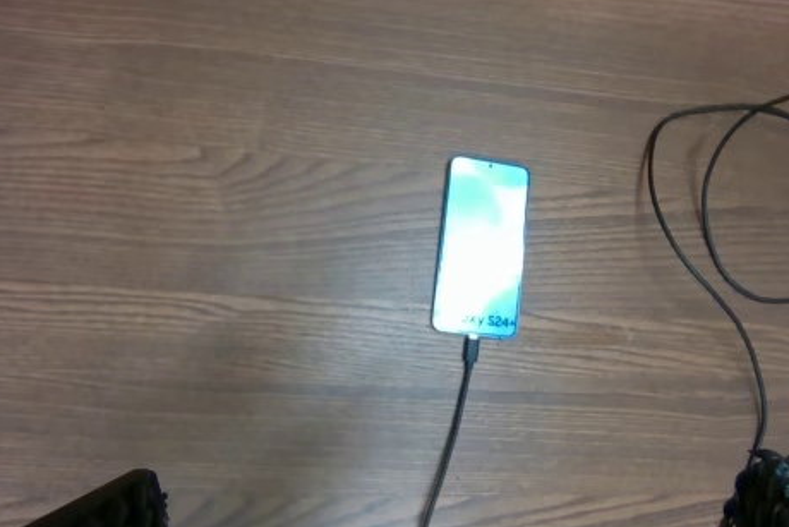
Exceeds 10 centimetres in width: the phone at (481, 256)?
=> no
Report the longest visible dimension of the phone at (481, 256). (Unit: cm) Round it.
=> 16 centimetres
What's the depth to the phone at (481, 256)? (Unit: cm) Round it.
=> 49 centimetres
